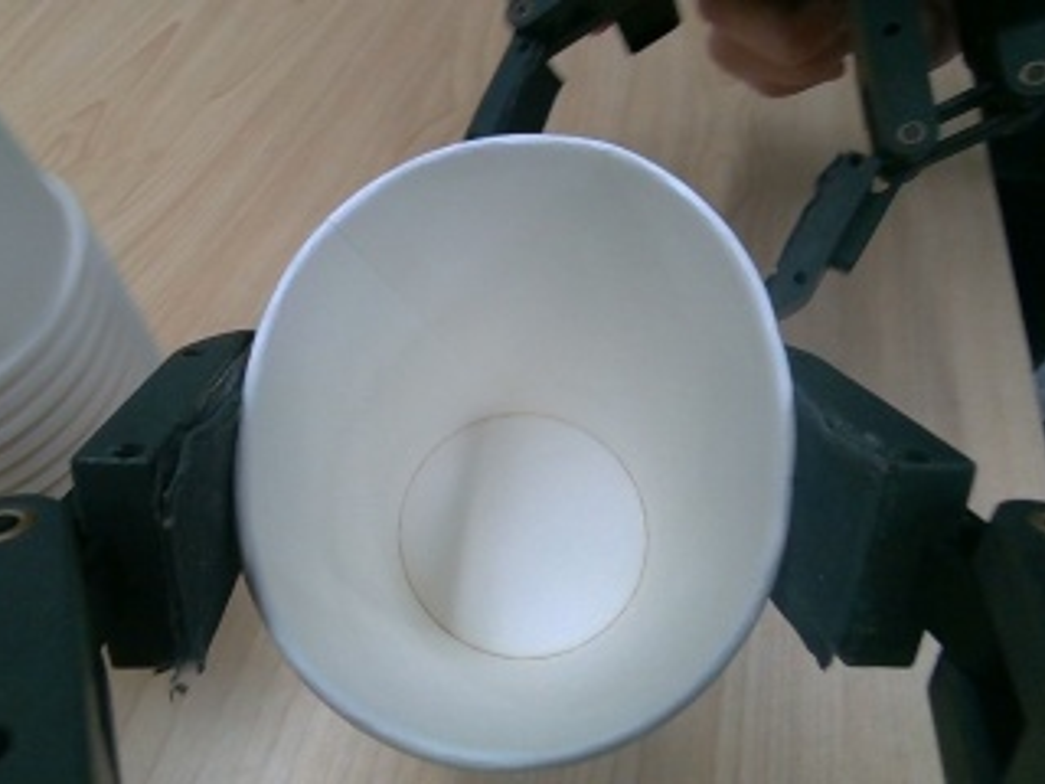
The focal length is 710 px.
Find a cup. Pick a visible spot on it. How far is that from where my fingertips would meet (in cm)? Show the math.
Where the fingertips would meet: at (507, 405), depth ≈ 11.2 cm
Cup: at (517, 436), depth ≈ 12.1 cm
Ahead = object depth − fingertip depth = 12.1 − 11.2 = 0.9 cm
Right of the fingertips ≈ 0.3 cm
Down from the fingertips ≈ 0.5 cm
Total distance = √(ahead² + right² + down²) = √(0.9² + 0.3² + 0.5²) = 1.1 cm
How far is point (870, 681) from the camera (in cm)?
18.0
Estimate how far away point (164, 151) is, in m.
0.30
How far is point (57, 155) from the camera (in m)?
0.30
